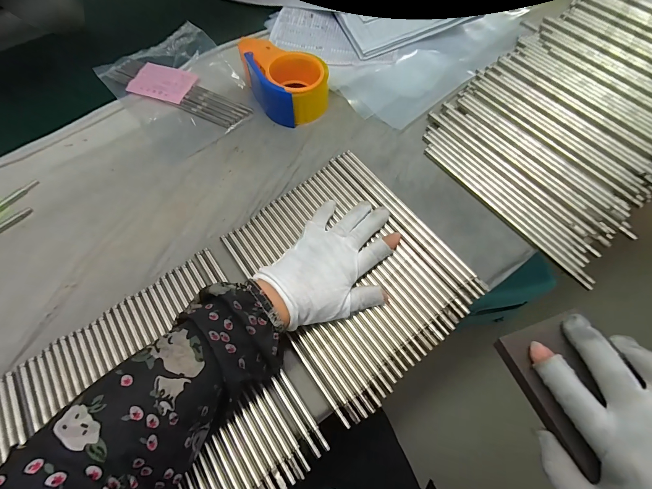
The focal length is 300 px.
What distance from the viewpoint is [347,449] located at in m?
0.455

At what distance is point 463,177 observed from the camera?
380mm

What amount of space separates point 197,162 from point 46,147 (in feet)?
0.741

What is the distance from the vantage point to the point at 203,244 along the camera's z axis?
0.351 metres

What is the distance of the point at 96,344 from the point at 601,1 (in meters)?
0.782

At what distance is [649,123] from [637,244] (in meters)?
1.438

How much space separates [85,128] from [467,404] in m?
1.184

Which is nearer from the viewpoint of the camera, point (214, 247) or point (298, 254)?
point (298, 254)

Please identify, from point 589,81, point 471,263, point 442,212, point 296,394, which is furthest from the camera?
point 589,81

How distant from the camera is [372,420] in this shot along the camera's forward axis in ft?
1.578

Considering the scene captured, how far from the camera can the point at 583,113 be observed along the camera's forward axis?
38.1 centimetres

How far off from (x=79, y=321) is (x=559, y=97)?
2.126 ft

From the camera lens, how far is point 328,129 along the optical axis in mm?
424

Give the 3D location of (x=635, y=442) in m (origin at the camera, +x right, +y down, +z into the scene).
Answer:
(0.175, 0.112, 0.169)

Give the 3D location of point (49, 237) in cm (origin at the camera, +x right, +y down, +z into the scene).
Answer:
(-34.2, -0.9, 36.8)

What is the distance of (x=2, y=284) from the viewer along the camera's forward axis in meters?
0.350

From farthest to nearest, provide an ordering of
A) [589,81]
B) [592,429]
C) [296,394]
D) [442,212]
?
[589,81] → [442,212] → [296,394] → [592,429]

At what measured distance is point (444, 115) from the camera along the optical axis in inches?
16.49

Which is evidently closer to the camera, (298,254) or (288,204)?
(298,254)

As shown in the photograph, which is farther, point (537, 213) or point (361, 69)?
point (361, 69)

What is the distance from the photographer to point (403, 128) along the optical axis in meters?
0.418

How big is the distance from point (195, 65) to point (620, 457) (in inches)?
25.65

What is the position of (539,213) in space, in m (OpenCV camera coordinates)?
(0.250, -0.036, 0.350)
